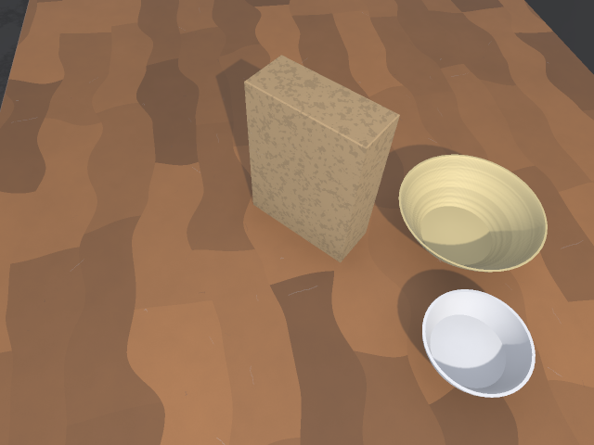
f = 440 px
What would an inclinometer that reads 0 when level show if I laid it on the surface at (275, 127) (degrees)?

90

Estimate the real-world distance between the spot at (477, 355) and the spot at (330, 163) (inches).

7

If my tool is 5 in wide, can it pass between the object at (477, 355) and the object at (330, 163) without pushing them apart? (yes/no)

no

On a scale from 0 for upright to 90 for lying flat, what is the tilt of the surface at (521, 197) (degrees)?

32

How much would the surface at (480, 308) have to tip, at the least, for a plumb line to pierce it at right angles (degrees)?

65

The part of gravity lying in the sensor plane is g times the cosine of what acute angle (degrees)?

55

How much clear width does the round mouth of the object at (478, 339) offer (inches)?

3

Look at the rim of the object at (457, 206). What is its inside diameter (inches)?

5

